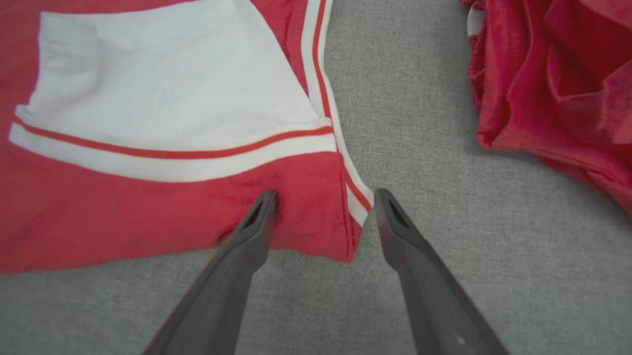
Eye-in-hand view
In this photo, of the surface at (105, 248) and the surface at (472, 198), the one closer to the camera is the surface at (105, 248).
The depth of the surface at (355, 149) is 0.133 metres.
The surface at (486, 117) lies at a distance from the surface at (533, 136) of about 0.022 metres.
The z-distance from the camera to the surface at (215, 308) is 0.060 metres.
